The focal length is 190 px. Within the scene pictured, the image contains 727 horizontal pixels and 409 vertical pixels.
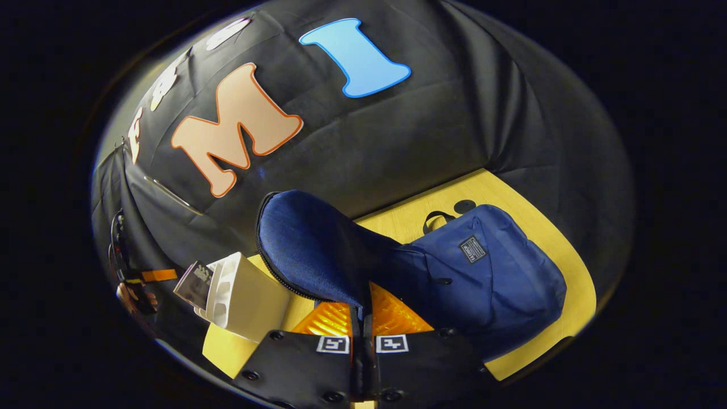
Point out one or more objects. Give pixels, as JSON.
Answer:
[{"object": "blue schoolbag", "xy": [494, 278]}]

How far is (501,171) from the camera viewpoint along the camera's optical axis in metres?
0.40

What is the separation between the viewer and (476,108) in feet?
0.98

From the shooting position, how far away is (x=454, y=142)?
0.36 metres

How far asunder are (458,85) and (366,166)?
0.31 meters

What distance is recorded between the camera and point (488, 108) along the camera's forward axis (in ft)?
0.95

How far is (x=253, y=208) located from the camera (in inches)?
17.73

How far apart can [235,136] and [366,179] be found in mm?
337

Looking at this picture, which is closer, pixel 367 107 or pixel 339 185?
pixel 367 107

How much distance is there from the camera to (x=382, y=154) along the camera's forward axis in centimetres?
38.0

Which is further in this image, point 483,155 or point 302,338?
point 483,155

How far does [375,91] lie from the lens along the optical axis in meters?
0.28

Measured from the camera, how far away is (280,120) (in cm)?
30.6

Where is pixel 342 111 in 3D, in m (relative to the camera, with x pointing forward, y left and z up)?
(0.308, 0.042, 0.218)

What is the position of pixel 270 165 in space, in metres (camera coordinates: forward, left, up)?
(0.371, 0.215, 0.115)

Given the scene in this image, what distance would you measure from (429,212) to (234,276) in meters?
0.45

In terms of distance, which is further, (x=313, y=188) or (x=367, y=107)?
(x=313, y=188)

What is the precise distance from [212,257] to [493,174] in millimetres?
1140
